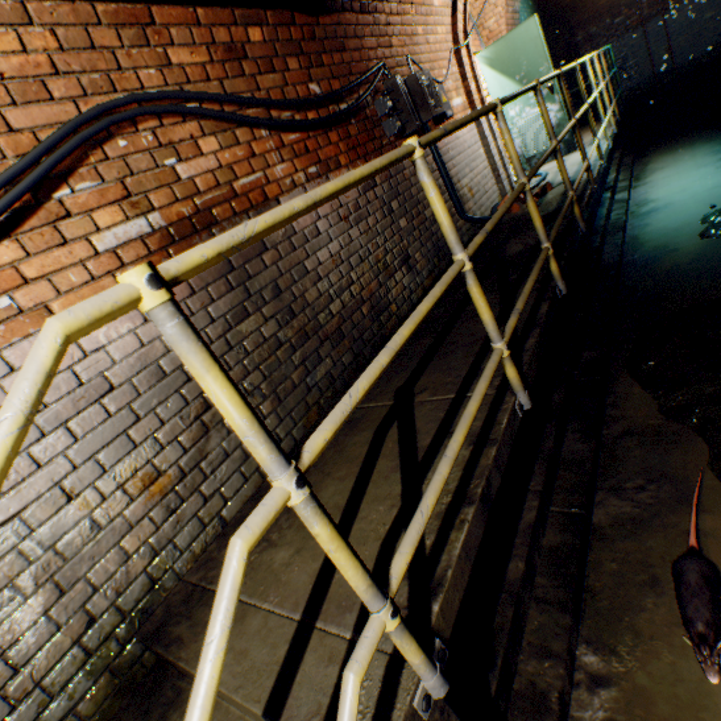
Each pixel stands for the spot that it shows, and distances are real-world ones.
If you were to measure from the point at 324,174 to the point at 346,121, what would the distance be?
667mm

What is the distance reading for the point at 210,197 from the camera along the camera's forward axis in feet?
8.22

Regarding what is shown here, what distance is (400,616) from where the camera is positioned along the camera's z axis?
112cm

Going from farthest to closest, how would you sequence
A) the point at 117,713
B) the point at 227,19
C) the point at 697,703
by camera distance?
the point at 227,19, the point at 117,713, the point at 697,703

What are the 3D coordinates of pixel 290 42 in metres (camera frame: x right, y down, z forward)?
(-0.51, -2.36, 3.05)

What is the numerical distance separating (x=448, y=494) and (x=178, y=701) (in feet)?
4.39

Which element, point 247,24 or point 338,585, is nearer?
point 338,585

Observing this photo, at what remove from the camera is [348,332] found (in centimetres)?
327

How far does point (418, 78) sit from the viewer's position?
4.21 meters

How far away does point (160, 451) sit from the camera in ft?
7.05

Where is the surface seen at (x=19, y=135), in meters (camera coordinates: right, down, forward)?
(-1.43, -0.96, 1.82)

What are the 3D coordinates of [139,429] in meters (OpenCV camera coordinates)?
(-1.05, 0.32, 2.09)

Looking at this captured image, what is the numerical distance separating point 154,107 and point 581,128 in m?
9.67

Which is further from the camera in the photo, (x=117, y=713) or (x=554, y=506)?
(x=554, y=506)

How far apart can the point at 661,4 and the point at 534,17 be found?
691 centimetres

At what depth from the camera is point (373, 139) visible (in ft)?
12.7

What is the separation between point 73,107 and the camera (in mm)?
1977

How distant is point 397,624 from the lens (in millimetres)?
1111

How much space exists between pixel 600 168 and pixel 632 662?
5.49 m

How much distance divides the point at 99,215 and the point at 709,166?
7.98m

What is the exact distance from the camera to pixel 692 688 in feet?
5.30

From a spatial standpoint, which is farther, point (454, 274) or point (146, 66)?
point (146, 66)

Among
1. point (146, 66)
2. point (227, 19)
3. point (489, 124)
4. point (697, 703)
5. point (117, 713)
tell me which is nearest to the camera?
point (697, 703)
